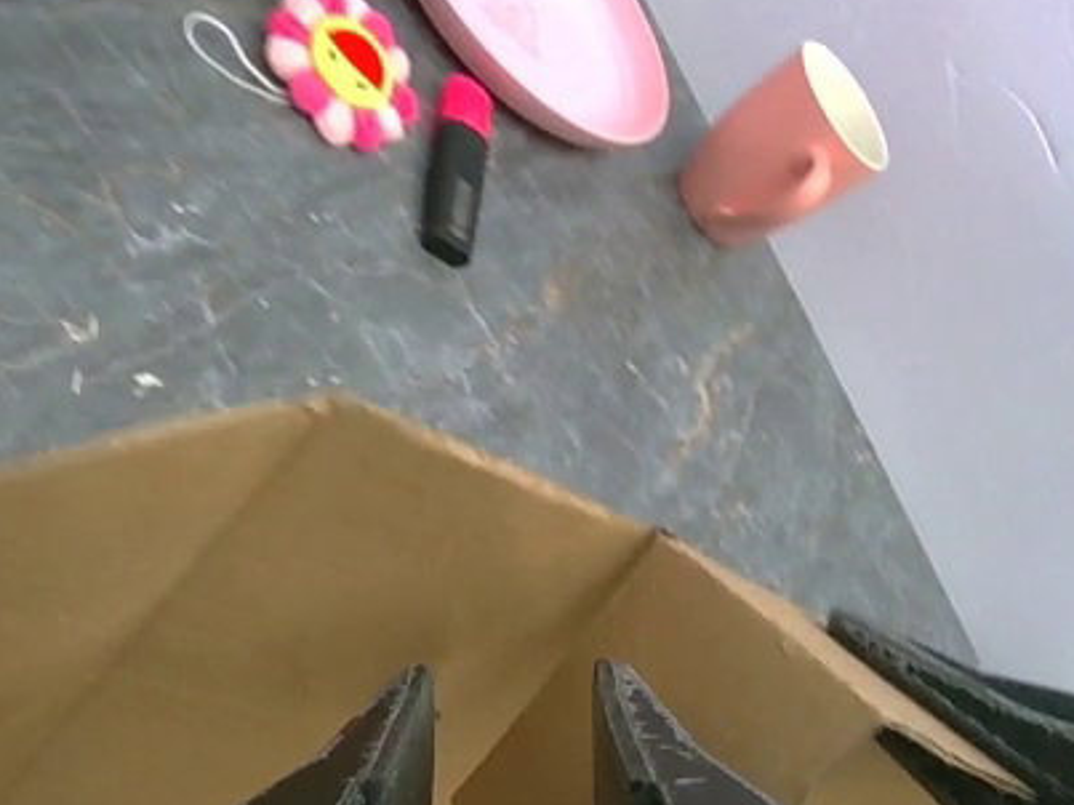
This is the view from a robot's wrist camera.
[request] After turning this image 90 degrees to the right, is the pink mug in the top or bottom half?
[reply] bottom
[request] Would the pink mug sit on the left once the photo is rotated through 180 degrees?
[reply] yes
